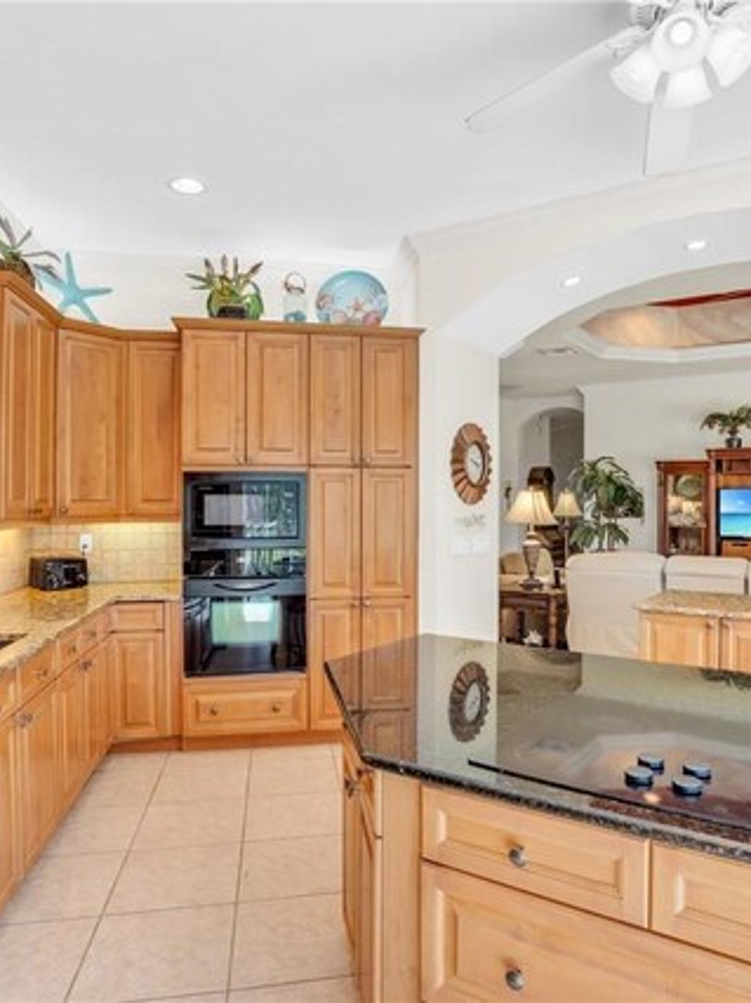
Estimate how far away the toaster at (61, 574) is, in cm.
395.1
